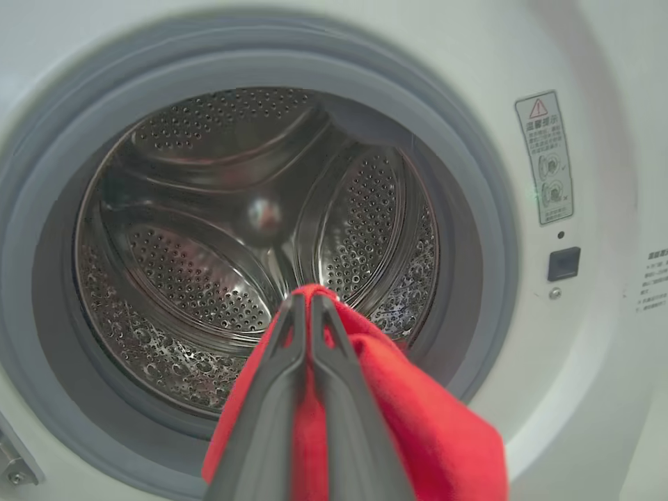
Between the spot at (586,332) and the spot at (69,160), what's the distance? Measure in cm. Format: JSON
Answer:
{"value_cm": 33.4}
Taking depth into account, what's the distance between the spot at (587,100) and the spot at (182,451)? Measure in cm. Format: JSON
Answer:
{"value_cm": 33.7}
At what distance from the camera does the spot at (444,325) appear? Measure in cm. Format: JSON
Answer:
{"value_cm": 24.5}
Which is closer: the spot at (393,81), the spot at (586,332)? Format: JSON
Answer:
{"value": "spot at (393,81)"}
How far back from the lens is the spot at (587,100)? Measure in cm. Format: JSON
Answer:
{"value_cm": 18.8}
What's the distance to the spot at (182,451) from the camera position? Measure in cm. Format: JSON
Answer:
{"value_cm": 23.4}
Tell me which of the spot at (83,33) and the spot at (69,160) sits nearer to the lens. Format: JSON
Answer:
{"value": "spot at (83,33)"}
Based on this photo, what's the distance between the spot at (444,325) and the spot at (393,81)? Measure in cm. Format: JSON
Answer:
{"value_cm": 16.2}
